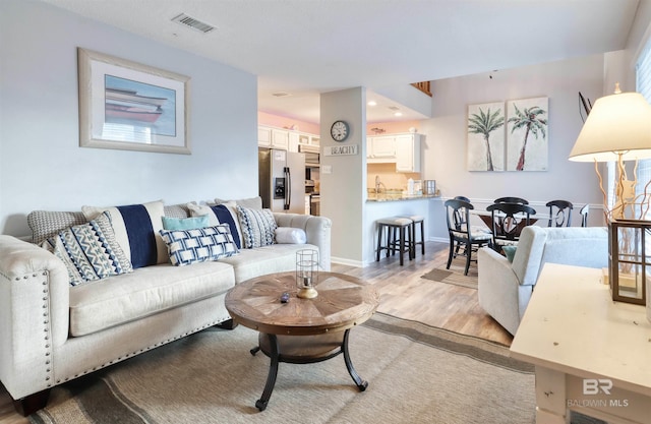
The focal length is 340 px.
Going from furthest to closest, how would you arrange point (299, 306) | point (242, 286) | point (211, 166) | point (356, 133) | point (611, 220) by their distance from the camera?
point (356, 133) > point (211, 166) > point (242, 286) > point (299, 306) > point (611, 220)

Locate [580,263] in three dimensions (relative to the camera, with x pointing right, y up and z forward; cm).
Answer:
(164, -33, 222)

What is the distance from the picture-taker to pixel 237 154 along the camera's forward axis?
3.98 meters

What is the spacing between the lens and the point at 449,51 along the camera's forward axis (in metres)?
3.39

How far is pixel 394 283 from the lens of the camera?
3.97 metres

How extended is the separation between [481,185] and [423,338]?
452cm

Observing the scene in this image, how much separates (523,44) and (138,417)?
4052 millimetres

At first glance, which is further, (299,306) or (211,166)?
(211,166)

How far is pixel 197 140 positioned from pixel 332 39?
5.45 ft

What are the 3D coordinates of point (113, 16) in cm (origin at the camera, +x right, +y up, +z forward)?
(-166, 152, 269)

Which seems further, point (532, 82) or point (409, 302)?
point (532, 82)

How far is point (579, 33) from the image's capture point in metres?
2.96

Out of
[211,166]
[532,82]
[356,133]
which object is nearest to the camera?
[211,166]

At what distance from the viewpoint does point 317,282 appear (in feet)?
7.31

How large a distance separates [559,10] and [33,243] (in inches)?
162

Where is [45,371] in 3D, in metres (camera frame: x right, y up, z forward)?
(-1.39, -0.79, 1.71)

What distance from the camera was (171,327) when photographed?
224 centimetres

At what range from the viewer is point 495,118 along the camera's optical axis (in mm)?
6016

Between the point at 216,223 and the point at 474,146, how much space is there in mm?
4998

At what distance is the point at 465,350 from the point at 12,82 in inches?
141

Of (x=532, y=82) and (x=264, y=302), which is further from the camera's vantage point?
(x=532, y=82)

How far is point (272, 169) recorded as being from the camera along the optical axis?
222 inches

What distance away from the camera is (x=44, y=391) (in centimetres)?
175
